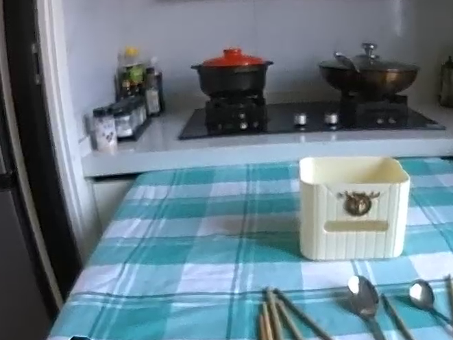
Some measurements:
Suppose scene points in front of the lens get negative z values. Which object's z is the minimum of the two, the wok located at (370,78) or the larger spoon located at (362,292)?
Answer: the wok
Trimming one side off the image so that the cream utensil box located at (351,199) is cut out, which side goes, the right or left?
Answer: right
